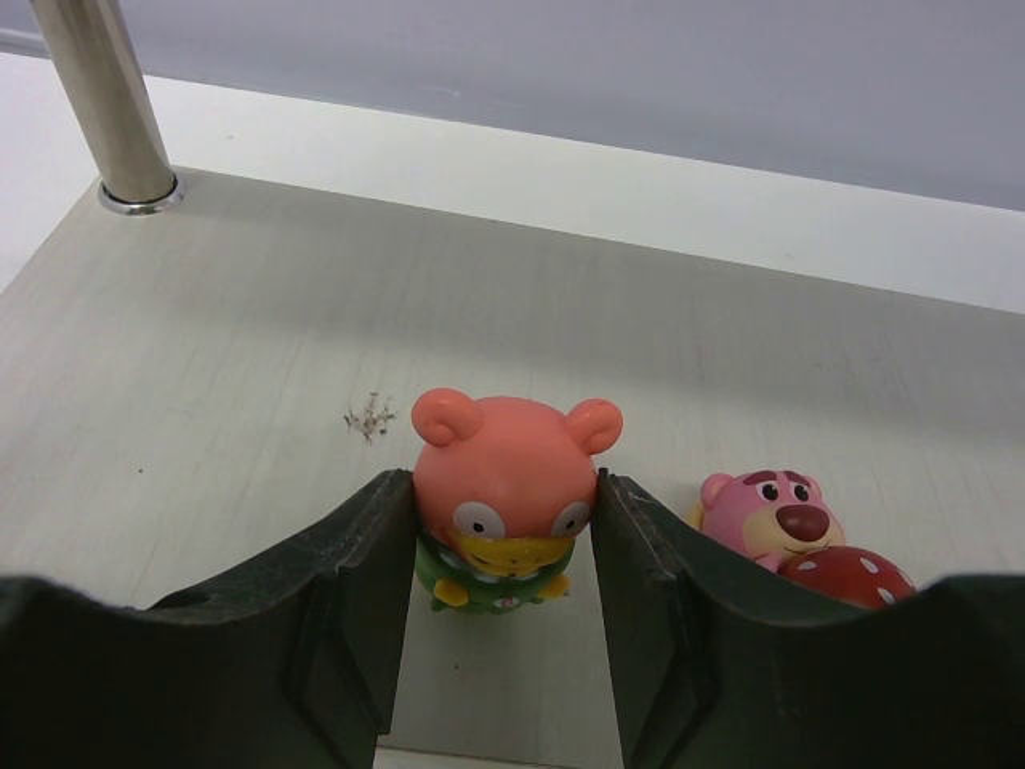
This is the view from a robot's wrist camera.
Taking x as the pixel column, increasing rightward, which object would argmin over x return: the salmon toy at [503, 476] or the pink bear toy at [771, 516]?
the salmon toy
Which edge of the image, left or right, should be trimmed inward to remove the pink bear toy at [771, 516] while keeping the salmon toy at [503, 476]?
right
